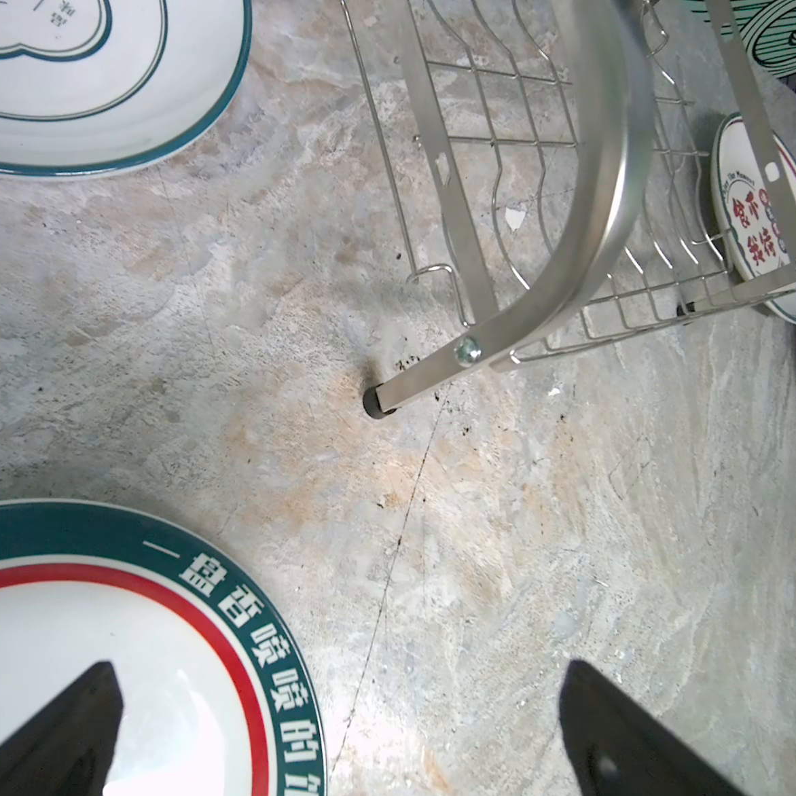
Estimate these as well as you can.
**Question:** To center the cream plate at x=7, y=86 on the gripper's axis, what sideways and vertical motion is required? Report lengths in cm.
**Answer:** It's 12.9 cm left and 11.6 cm up.

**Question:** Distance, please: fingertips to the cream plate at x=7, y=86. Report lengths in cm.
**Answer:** Estimated at 23.3 cm.

